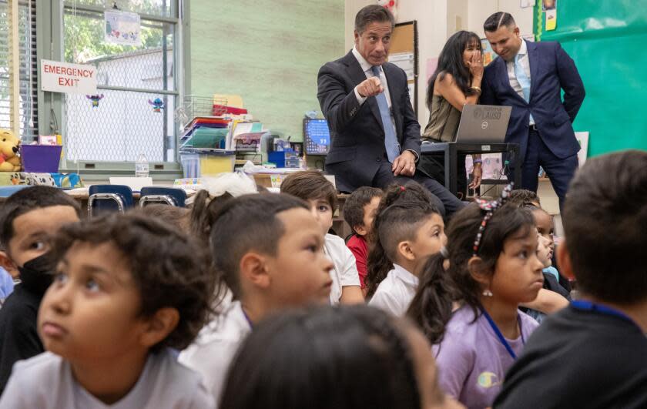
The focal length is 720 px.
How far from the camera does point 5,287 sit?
216 cm

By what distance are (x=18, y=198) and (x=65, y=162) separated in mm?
4332

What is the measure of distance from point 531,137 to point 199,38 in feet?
11.4

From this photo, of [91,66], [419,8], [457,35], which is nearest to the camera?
[457,35]

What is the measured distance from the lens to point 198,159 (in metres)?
6.08

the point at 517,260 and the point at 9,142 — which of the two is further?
the point at 9,142

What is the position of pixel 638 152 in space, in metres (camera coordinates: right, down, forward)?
(0.44, -0.07, 1.01)

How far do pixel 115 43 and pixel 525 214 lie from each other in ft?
16.7

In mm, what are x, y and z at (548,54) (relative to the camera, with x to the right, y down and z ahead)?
(1307, -872, 4191)

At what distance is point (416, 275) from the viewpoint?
228 centimetres

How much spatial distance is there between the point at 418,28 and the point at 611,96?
1.85 metres

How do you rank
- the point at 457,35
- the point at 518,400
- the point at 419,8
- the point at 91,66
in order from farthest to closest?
the point at 419,8
the point at 91,66
the point at 457,35
the point at 518,400

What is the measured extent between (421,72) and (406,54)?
25 cm

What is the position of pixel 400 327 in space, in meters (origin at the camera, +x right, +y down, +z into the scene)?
(0.06, 0.10, 0.60)

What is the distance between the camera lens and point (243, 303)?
146cm

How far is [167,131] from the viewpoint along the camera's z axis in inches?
253

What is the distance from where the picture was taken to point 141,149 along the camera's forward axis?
20.6ft

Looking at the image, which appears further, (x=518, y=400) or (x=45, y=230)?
(x=45, y=230)

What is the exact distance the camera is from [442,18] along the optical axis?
20.7 ft

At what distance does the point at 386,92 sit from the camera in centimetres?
369

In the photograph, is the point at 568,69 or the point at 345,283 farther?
the point at 568,69

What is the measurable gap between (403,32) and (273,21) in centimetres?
129

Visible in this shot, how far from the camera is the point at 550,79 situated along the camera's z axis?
4176 mm
